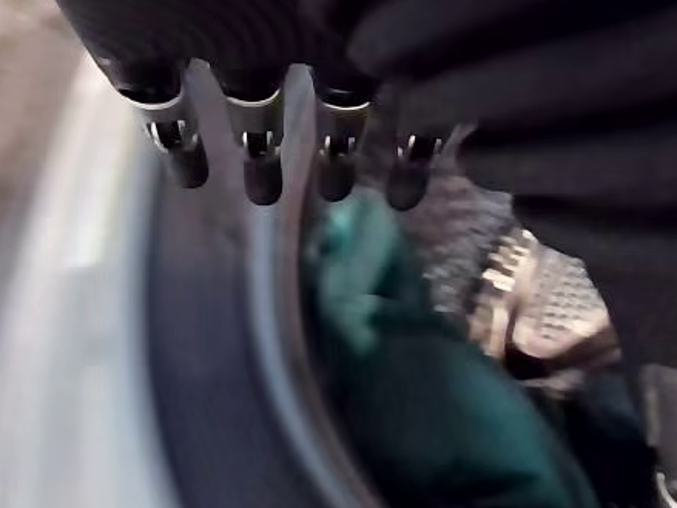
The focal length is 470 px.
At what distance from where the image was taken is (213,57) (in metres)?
0.085

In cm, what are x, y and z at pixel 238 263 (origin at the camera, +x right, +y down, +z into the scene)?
(-4.0, 0.4, 18.6)

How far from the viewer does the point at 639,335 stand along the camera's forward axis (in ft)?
0.345

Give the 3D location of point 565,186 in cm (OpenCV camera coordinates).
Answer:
(3.4, -1.0, 7.0)

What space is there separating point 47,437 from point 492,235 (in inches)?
19.21

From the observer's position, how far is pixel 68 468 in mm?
145

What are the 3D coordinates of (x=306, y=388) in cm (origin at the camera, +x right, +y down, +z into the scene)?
(-1.5, 6.2, 21.7)

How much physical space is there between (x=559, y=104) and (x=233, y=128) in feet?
0.318

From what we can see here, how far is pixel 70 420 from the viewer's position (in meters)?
0.149

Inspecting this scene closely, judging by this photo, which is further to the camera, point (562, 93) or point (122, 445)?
point (122, 445)

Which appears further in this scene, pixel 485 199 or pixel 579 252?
pixel 485 199

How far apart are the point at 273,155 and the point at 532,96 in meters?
0.094

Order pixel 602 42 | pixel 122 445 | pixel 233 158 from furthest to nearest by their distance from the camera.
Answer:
pixel 233 158 → pixel 122 445 → pixel 602 42

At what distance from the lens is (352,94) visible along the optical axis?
11.1 cm

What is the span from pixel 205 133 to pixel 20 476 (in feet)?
0.429

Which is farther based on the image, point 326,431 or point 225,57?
point 326,431

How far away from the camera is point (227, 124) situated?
19.4 cm

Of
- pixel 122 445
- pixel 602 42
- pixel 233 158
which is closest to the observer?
pixel 602 42

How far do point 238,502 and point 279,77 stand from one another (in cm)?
13.7

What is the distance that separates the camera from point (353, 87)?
0.108m

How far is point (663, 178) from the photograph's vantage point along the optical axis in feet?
0.198

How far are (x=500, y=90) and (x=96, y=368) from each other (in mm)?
149

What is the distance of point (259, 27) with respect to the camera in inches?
3.01
